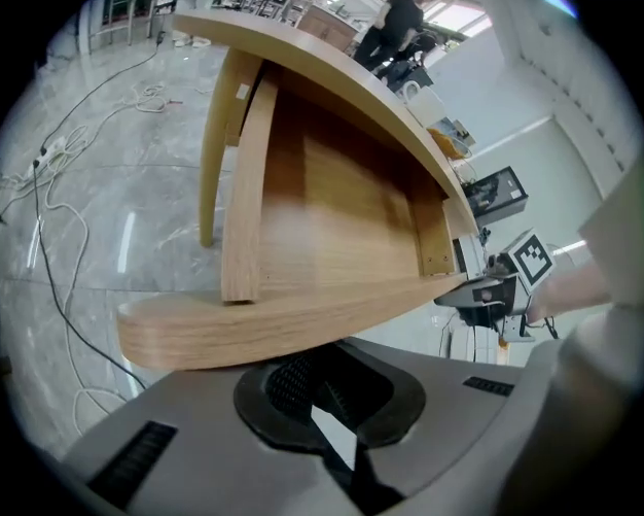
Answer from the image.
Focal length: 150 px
Seen from the camera, of the spot at [453, 145] and the spot at [466, 263] the further one is the spot at [466, 263].
Seen from the camera, of the spot at [216, 243] and the spot at [214, 170] the further one is the spot at [216, 243].
Seen from the camera, of the spot at [430, 321] and the spot at [218, 206] the further one is the spot at [430, 321].
